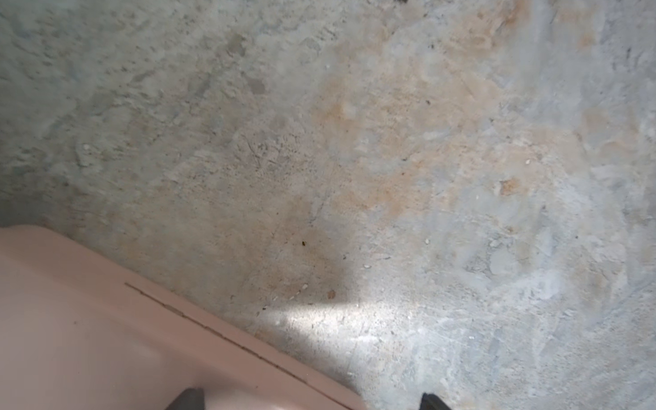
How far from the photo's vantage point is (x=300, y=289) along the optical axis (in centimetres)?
12.0

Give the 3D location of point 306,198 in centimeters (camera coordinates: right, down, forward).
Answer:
(-0.9, -0.2, 11.5)

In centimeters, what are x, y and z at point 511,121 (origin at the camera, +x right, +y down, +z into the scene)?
(7.3, -3.1, 12.6)

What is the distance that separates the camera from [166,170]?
4.06 inches

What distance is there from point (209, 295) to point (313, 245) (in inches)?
1.76

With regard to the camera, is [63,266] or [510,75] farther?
[510,75]

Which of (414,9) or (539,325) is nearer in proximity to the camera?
(414,9)

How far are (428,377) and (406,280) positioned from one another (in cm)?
5.0

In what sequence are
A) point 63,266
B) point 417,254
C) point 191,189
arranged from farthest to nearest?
point 417,254, point 191,189, point 63,266

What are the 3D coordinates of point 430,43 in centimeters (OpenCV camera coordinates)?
(3.7, -5.4, 11.5)

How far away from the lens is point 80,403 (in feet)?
0.266

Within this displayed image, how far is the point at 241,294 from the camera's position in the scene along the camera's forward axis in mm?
116

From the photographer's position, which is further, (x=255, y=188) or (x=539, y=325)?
(x=539, y=325)

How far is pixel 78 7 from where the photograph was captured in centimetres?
9.1

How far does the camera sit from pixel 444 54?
0.381ft

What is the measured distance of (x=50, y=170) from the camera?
96mm

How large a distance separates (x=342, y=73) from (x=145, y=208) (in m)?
0.083

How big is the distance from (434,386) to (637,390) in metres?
0.125

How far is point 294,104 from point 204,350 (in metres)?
0.083

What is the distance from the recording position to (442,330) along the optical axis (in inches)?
5.41

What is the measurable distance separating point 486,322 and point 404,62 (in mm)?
114

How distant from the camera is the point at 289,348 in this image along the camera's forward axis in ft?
0.405

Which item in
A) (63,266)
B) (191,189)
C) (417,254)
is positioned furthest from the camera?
(417,254)
